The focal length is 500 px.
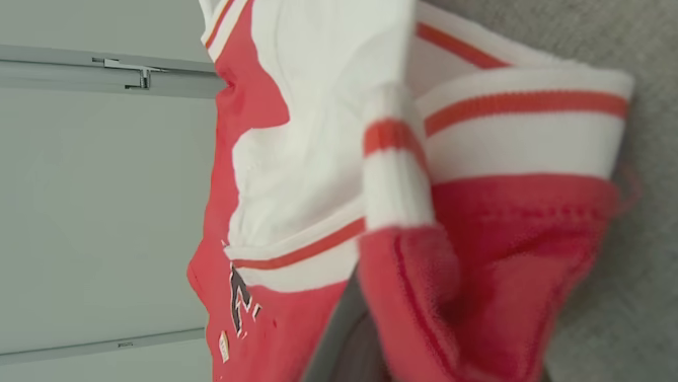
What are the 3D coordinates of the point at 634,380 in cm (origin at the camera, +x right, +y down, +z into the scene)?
(5.4, 3.5, 8.7)

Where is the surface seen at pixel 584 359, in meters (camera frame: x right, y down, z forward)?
(0.049, 0.034, 0.096)

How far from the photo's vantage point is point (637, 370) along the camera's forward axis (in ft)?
0.281

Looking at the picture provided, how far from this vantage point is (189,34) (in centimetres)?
76.0

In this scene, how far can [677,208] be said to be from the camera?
0.074 meters

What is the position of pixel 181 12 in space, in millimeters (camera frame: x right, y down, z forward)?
(-221, -255, 737)

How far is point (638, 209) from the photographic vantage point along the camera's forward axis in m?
0.080

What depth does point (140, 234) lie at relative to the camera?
3.415 feet

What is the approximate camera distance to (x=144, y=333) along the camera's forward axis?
1.331 metres

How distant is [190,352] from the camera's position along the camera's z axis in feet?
4.774

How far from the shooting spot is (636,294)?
0.083 m

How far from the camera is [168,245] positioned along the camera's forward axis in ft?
3.579
